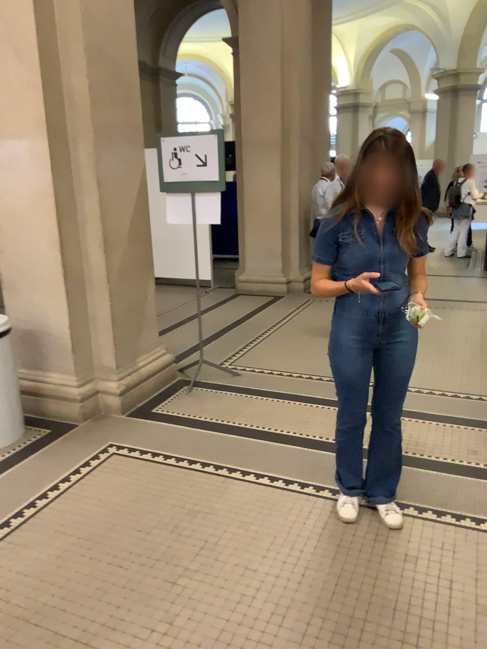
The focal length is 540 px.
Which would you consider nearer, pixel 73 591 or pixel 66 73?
pixel 73 591

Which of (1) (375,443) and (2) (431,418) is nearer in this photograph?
(1) (375,443)

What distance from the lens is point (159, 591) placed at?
2010 mm

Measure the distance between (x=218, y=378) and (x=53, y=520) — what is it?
188 cm

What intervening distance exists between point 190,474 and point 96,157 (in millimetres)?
1956

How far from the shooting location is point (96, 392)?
357 centimetres

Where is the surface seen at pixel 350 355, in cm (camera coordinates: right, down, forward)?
(43, 13, 220)

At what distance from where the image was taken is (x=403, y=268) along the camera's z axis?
216cm

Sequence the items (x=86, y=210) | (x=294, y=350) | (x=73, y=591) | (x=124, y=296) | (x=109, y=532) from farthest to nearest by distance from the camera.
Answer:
(x=294, y=350), (x=124, y=296), (x=86, y=210), (x=109, y=532), (x=73, y=591)

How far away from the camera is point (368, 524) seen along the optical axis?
237cm

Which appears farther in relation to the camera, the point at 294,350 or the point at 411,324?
the point at 294,350

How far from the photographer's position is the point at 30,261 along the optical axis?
3410mm

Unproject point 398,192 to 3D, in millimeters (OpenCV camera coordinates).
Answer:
(584, -494, 2045)

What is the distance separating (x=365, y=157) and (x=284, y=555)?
1591 mm

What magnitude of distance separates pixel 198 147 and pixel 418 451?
8.09 feet

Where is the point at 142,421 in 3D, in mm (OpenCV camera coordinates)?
(-656, 630, 3445)

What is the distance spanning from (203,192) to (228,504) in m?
2.23

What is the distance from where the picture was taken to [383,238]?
83.0 inches

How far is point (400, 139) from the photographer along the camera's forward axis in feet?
6.42

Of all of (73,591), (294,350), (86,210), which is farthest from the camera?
(294,350)

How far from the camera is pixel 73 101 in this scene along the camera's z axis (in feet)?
10.2

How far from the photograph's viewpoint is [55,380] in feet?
11.5

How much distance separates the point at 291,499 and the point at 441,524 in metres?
0.67
